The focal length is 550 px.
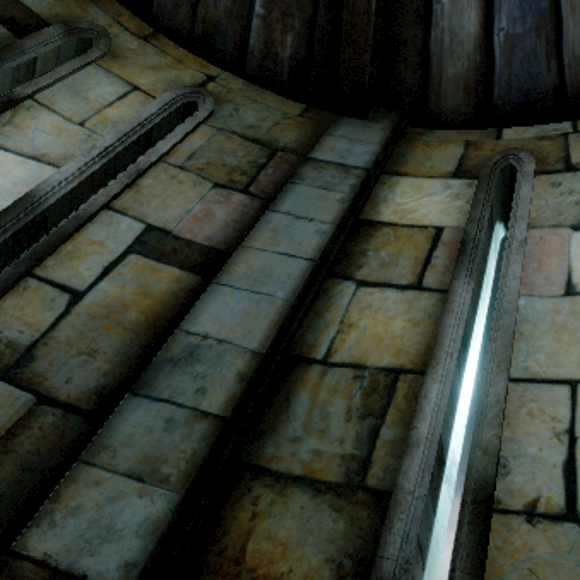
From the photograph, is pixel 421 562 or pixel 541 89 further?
pixel 541 89

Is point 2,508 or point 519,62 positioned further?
point 519,62

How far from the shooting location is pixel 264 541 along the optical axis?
2.00m

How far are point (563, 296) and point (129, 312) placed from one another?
222 cm

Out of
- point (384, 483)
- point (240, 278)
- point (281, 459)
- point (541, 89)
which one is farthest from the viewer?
point (541, 89)

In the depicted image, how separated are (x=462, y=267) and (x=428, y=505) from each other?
1408 mm

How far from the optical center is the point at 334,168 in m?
3.87

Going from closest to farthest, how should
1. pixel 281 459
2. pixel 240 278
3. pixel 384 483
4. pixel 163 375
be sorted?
pixel 384 483, pixel 281 459, pixel 163 375, pixel 240 278

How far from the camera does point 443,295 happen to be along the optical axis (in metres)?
2.89

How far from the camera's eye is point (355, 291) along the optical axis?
3.05 meters

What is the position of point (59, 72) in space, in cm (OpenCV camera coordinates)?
(-159, -150, 414)

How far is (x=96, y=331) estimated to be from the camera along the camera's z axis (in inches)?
112

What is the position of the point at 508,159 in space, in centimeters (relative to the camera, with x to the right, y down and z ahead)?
(159, -93, 388)

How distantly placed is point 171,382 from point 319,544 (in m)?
0.96

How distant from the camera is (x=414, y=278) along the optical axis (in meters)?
3.06

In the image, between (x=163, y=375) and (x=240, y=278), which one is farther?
(x=240, y=278)

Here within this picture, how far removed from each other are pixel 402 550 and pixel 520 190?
97.5 inches

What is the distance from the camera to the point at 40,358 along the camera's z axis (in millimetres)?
2690

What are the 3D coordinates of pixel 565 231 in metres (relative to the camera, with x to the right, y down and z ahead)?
(1.58, -0.33, 3.01)

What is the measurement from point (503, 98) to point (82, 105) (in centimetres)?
308

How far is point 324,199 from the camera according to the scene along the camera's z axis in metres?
3.57

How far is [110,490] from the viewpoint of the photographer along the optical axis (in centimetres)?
208

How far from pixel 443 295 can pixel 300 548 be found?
1.54 meters
